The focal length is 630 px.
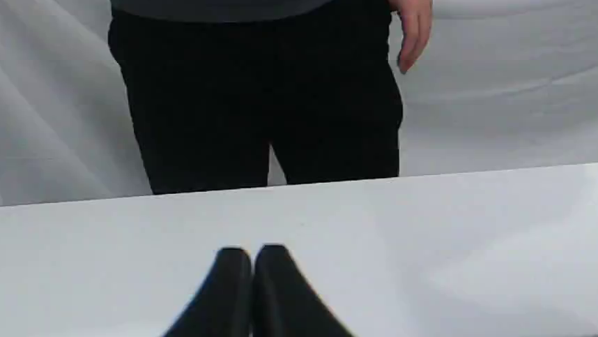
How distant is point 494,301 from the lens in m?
0.495

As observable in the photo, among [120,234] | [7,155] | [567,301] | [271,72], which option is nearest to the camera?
[567,301]

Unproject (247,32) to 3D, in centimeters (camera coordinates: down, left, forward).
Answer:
(-16.7, 6.3, 76.4)

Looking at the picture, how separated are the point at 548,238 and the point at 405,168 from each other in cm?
77.1

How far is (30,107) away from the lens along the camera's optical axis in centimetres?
108.5

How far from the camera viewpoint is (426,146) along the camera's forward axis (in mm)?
1324

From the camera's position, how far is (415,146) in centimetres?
132.0

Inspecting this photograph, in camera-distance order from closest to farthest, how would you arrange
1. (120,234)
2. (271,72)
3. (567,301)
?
(567,301), (120,234), (271,72)

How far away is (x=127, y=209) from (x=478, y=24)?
0.789 meters

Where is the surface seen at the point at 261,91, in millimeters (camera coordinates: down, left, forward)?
(-100, 49, 807)

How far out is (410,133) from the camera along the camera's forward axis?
51.24 inches

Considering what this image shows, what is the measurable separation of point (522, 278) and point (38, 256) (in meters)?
0.437

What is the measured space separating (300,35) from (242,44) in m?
0.073

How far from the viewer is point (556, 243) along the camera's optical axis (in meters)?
0.567

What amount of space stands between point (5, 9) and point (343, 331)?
3.586 ft

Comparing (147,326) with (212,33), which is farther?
(212,33)

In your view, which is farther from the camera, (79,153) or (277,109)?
(79,153)

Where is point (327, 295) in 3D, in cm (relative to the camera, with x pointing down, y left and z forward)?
(10.2, -2.2, 51.7)

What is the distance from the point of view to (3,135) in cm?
109.9

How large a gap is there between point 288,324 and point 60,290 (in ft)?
1.672

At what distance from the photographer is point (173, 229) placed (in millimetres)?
638

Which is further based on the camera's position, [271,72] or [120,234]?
[271,72]

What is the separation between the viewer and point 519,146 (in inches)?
53.32
